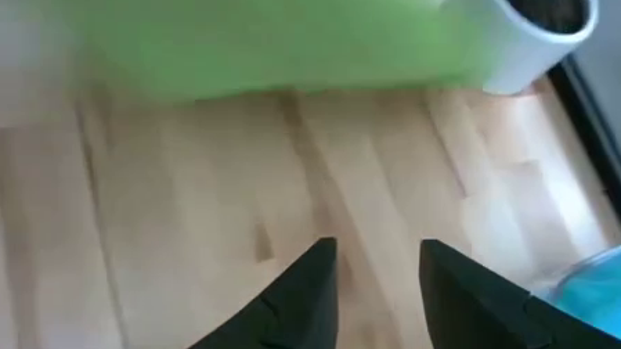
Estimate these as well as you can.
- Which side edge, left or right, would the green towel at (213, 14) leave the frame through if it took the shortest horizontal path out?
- left
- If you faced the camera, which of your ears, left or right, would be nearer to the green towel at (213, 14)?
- right
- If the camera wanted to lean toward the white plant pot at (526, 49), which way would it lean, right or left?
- right
